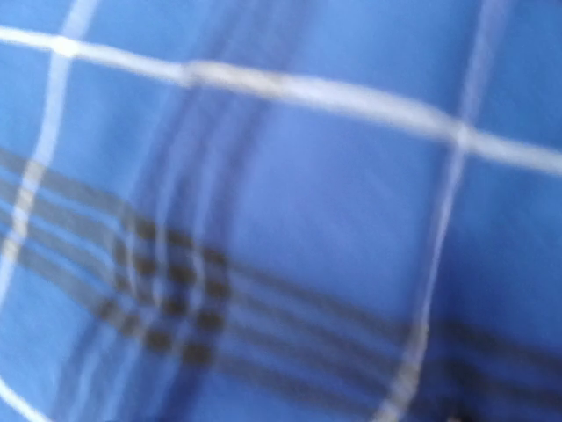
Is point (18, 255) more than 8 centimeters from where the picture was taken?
Yes.
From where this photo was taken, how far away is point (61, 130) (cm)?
12.3 centimeters.
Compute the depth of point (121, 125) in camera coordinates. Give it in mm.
116 millimeters.
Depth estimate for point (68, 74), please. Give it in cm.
12.2 centimeters.
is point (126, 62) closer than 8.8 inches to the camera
Yes.
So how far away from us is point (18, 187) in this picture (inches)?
5.1 inches.
